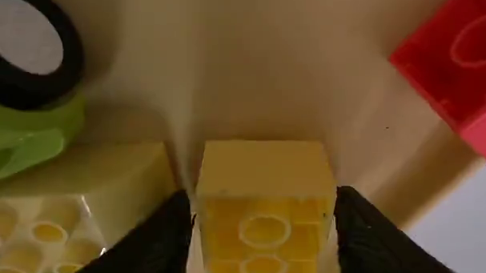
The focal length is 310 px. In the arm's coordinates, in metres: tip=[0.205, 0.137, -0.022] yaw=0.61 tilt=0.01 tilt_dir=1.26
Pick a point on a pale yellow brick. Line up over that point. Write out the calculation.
Pale yellow brick: at (81, 194)
Spot straight below the gripper: (264, 205)
Gap right in the image ≈ -0.040 m
Gap up in the image ≈ 0.023 m
Image right, in the arm's axes = (cos(yaw), sin(yaw)) = (cos(0.61), sin(0.61)) = (0.820, 0.573)
Image up, in the arm's axes = (-sin(yaw), cos(yaw)) = (-0.573, 0.820)
Move = gap right × image right + gap up × image up = -0.040 × (0.820, 0.573) + 0.023 × (-0.573, 0.820) = (-0.046, -0.004) m
New position = tip + move = (0.205, 0.137) + (-0.046, -0.004) = (0.159, 0.133) m
Length of the move = √((-0.046)² + (-0.004)²) = 0.046 m
Lined up before the move (within 0.02 m)? 0.046 ≥ 0.02, so no
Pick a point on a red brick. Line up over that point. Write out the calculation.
Red brick: at (460, 50)
Spot straight below the gripper: (264, 205)
Gap right in the image ≈ 0.037 m
Gap up in the image ≈ 0.053 m
Image right, in the arm's axes = (cos(yaw), sin(yaw)) = (cos(0.61), sin(0.61)) = (0.820, 0.573)
Image up, in the arm's axes = (-sin(yaw), cos(yaw)) = (-0.573, 0.820)
Move = gap right × image right + gap up × image up = 0.037 × (0.820, 0.573) + 0.053 × (-0.573, 0.820) = (0.000, 0.065) m
New position = tip + move = (0.205, 0.137) + (0.000, 0.065) = (0.205, 0.202) m
Length of the move = √(0.000² + 0.065²) = 0.065 m
Lined up before the move (within 0.02 m)? 0.065 ≥ 0.02, so no
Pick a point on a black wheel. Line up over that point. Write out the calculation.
Black wheel: at (69, 66)
Spot straight below the gripper: (264, 205)
Gap right in the image ≈ -0.045 m
Gap up in the image ≈ 0.046 m
Image right, in the arm's axes = (cos(yaw), sin(yaw)) = (cos(0.61), sin(0.61)) = (0.820, 0.573)
Image up, in the arm's axes = (-sin(yaw), cos(yaw)) = (-0.573, 0.820)
Move = gap right × image right + gap up × image up = -0.045 × (0.820, 0.573) + 0.046 × (-0.573, 0.820) = (-0.063, 0.012) m
New position = tip + move = (0.205, 0.137) + (-0.063, 0.012) = (0.142, 0.149) m
Length of the move = √((-0.063)² + 0.012²) = 0.064 m
Lined up before the move (within 0.02 m)? 0.064 ≥ 0.02, so no
